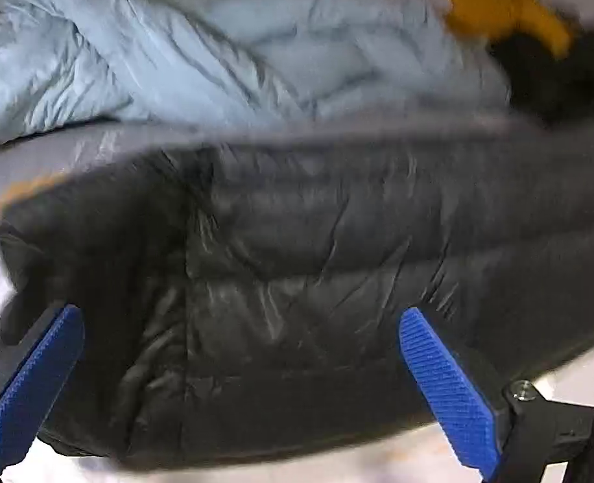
<question>When you look at this photo, can you tell me which of the two, the spot at (522, 57) or the spot at (378, 126), is positioned farther away from the camera that took it? Answer in JSON.</question>
<answer>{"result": "spot at (522, 57)"}</answer>
<question>When you look at this photo, can you tell me which of the two, the spot at (270, 50) or the spot at (170, 11), is positioned farther away from the camera that took it? Answer in JSON.</question>
<answer>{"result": "spot at (270, 50)"}</answer>
<question>When you look at this photo, can you tell me which of the two, the spot at (476, 363) or the spot at (185, 124), is positioned farther away from the camera that took it? Answer in JSON.</question>
<answer>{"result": "spot at (185, 124)"}</answer>
<question>What is the Euclidean distance between the spot at (170, 11) and the spot at (270, 50)? Give it in inches. Answer in JSON.</question>
<answer>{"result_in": 8.1}</answer>
<question>i need the depth for the spot at (303, 41)
Give it in inches. Answer in JSON.</question>
<answer>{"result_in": 28.0}</answer>
<question>Straight-line distance, the spot at (303, 41) to the spot at (476, 363)? Give it in inches. Answer in JSON.</question>
<answer>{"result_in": 29.5}</answer>
